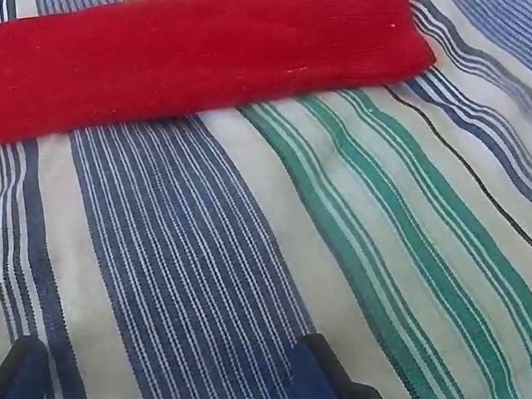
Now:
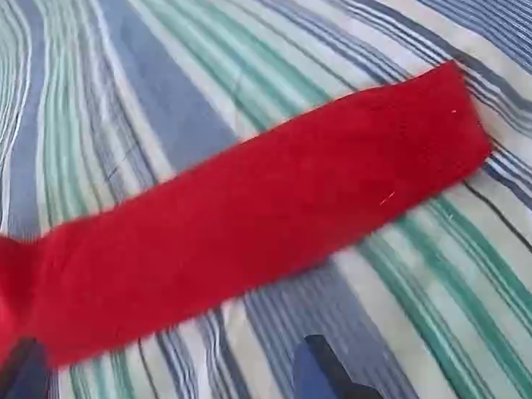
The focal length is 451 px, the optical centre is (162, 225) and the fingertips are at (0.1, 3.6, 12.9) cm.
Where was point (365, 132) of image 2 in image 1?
[284, 16]
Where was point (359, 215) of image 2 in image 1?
[257, 79]
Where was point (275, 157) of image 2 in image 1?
[169, 15]
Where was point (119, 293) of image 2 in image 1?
out of view
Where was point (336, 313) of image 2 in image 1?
[200, 172]
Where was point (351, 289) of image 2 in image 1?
[228, 150]
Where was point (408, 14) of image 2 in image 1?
out of view
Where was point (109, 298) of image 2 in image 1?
out of view
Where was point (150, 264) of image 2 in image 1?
out of view
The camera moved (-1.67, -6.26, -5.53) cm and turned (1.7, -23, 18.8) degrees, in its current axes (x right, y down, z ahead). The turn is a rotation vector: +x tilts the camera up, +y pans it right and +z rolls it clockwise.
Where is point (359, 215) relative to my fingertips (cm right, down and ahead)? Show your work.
In image 1: (257, 79)
Lens distortion: large, but it has little effect on this depth
With the camera's turn undone = (257, 79) rotated by (-1.7, 23, -18.8) degrees = (406, 13)
Parallax in y = 13 − 215 = -202 px
Pixels from centre = 13 − 225 = -212 px
Depth = (focal length × move down − pixels from centre × move ahead) / parallax = (451 × (-6.26) − (-212) × (-5.53)) / (-202) = (-2823.26 − 1172.36) / (-202) = -3995.62 / (-202) = 19.8 cm
Right of the camera ≈ 9.3 cm
Down from the camera ≈ -0.4 cm
Offset = (right, down, depth) − fingertips = (9.3, -0.4, 19.8) − (0.1, 3.6, 12.9) = (9.2, -4.0, 6.9) cm
Between the fingers? no
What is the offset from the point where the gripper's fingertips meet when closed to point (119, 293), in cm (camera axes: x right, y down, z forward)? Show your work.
In image 1: out of view, so can't triangulate
Depth ≈ 28.6 cm
Right of the camera = (x − centre x) × depth / focal length = (119 − 162) × 28.6 / 451 = -2.7 cm
Down from the camera = (y − centre y) × depth / focal length = (293 − 225) × 28.6 / 451 = 4.3 cm
Offset = (right, down, depth) − fingertips = (-2.7, 4.3, 28.6) − (0.1, 3.6, 12.9) = (-2.8, 0.7, 15.7) cm
Between the fingers? no
